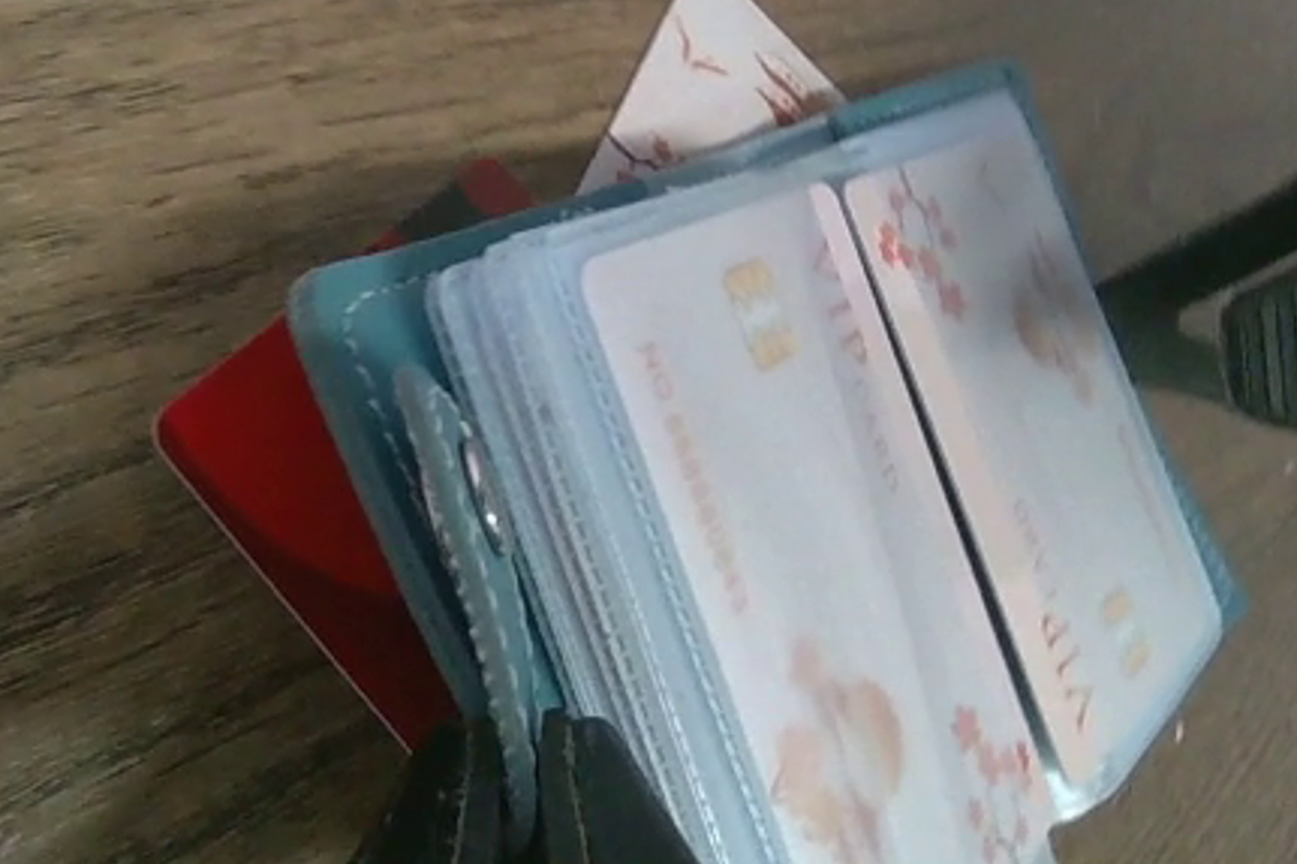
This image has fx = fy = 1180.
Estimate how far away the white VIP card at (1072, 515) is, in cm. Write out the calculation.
Physical size ≈ 8.9 cm
Edges: (938, 150), (1152, 732)
Size in the image = √((1152 - 938)² + (732 - 150)²) = 620 px
Distance = focal length · physical size / size in the image = 1180 · 8.9 / 620 = 16.9 cm
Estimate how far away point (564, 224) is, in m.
0.11
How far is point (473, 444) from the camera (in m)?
0.10
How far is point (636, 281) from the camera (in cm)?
11.3
